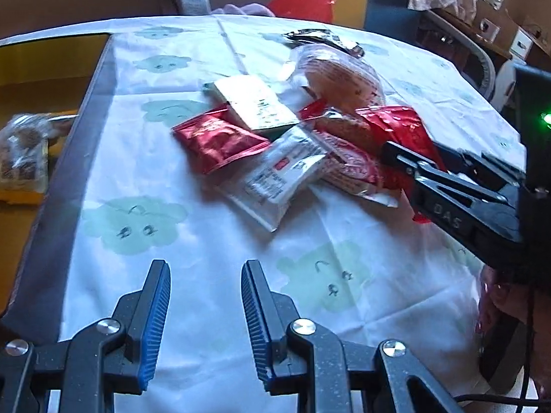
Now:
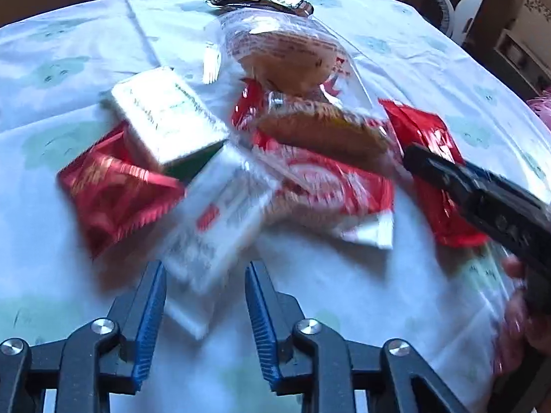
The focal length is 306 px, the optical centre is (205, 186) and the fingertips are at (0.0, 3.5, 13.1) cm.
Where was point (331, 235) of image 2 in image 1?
[357, 195]
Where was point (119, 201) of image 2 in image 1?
[226, 144]
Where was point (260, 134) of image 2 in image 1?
[317, 126]
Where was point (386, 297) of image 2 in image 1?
[393, 244]
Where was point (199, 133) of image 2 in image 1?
[278, 118]
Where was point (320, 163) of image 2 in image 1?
[354, 150]
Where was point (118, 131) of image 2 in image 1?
[223, 108]
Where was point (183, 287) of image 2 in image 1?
[262, 200]
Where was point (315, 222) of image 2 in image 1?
[347, 186]
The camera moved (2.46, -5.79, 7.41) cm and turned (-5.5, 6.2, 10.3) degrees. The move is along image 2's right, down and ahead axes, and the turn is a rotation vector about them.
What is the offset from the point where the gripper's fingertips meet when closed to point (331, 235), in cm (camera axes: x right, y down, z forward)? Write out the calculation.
In image 1: (357, 195)
Lens distortion: significant, but it mostly cancels in the depth
With the camera's turn undone = (357, 195) rotated by (5.5, -6.2, -10.3) degrees = (315, 143)
Shift in y = 143 - 235 = -92 px
Pixels from centre = 143 - 186 = -43 px
Depth = (focal length × move down - pixels from centre × move ahead) / shift = (306 × (-5.79) - (-43) × 7.41) / (-92) = (-1771.74 - (-318.63)) / (-92) = -1453.11 / (-92) = 15.8 cm
Right of the camera ≈ 7.0 cm
Down from the camera ≈ 2.7 cm
From the fingertips = (right, down, depth) - fingertips = (7.0, 2.7, 15.8) - (0.0, 3.5, 13.1) = (7.0, -0.8, 2.7) cm
Is that point where the fingertips would close? no
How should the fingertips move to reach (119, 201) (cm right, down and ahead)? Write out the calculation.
In image 1: (226, 144)
Lens distortion: small
With the camera's turn undone = (226, 144) rotated by (5.5, -6.2, -10.3) degrees = (182, 114)
Shift in y = 114 - 201 = -87 px
Pixels from centre = 114 - 186 = -72 px
Depth = (focal length × move down - pixels from centre × move ahead) / shift = (306 × (-5.79) - (-72) × 7.41) / (-87) = (-1771.74 - (-533.52)) / (-87) = -1238.22 / (-87) = 14.2 cm
Right of the camera = (x - centre x) × depth / focal length = (119 - 205) × 14.2 / 306 = -4.0 cm
Down from the camera = (y - centre y) × depth / focal length = (201 - 186) × 14.2 / 306 = 0.7 cm
From the fingertips = (right, down, depth) - fingertips = (-4.0, 0.7, 14.2) - (0.0, 3.5, 13.1) = (-4.0, -2.8, 1.1) cm
Is that point where the fingertips would close? no
